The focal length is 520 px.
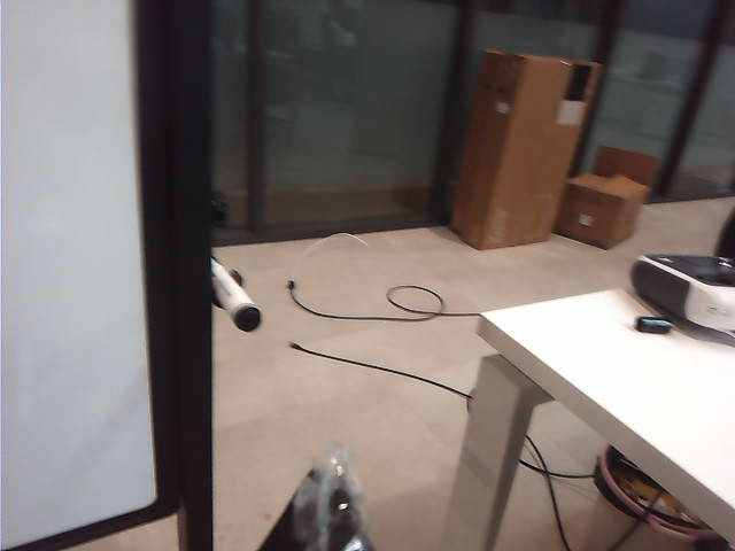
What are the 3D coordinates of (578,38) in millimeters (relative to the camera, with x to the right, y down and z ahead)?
(1112, -1283, 2860)

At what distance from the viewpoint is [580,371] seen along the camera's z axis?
44.6 centimetres

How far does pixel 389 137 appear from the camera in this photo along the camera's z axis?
104.41 inches

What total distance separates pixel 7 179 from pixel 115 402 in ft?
0.48

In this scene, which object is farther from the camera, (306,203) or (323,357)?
(306,203)

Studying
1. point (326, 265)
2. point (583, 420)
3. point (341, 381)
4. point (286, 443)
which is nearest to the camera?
point (583, 420)

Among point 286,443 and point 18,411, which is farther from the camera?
point 286,443

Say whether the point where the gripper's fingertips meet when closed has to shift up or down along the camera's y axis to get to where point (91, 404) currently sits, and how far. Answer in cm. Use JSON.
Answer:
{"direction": "down", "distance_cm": 4.2}

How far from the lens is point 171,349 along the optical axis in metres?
0.32

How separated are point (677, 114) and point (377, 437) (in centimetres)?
326.2

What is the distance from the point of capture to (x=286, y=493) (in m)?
1.20

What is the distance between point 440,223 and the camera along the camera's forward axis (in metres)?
3.00

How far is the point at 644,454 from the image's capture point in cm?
37.3

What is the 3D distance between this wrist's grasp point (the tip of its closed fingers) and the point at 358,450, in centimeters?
132.4

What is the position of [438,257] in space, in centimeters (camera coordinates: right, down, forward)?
(32.5, -8.2, 264.0)

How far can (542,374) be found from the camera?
1.506ft

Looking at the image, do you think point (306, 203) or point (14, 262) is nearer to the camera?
point (14, 262)

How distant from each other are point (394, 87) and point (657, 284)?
86.70 inches

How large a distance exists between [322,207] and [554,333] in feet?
7.27

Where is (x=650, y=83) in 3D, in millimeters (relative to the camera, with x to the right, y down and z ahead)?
(1715, -1183, 3254)

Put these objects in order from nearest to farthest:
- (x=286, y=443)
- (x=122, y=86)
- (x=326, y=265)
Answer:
(x=122, y=86) → (x=286, y=443) → (x=326, y=265)

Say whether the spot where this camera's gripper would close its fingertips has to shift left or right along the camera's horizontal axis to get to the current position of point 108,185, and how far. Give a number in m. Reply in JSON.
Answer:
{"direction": "left", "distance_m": 0.129}

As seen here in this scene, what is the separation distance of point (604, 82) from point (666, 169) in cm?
100.6

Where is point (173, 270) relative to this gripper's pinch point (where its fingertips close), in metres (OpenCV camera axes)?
(-0.105, -0.039, 0.203)

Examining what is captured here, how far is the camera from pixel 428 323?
6.583 ft

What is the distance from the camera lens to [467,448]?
0.58 m

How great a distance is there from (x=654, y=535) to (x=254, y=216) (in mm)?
1972
